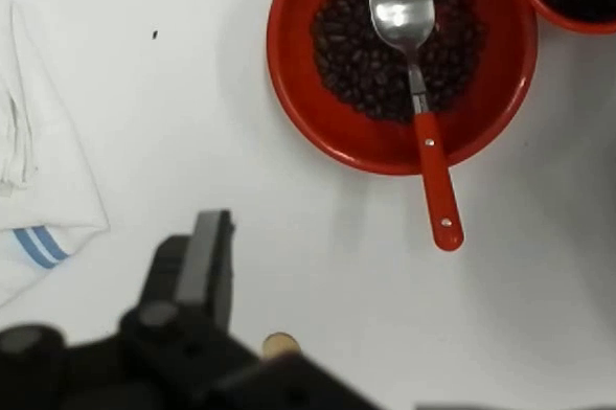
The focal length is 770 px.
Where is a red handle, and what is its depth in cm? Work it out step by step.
Location: (448, 235)
Opposite edges: (422, 113), (451, 250)
Size in the image = sqrt((451 - 422)^2 + (250 - 113)^2) = 140 px
Real size: about 8.5 cm
Distance from the camera = focal length * real size / size in the image = 770 * 8.5 / 140 = 46.8 cm
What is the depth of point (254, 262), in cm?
58.9
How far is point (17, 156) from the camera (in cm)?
59.8
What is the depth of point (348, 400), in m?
0.09
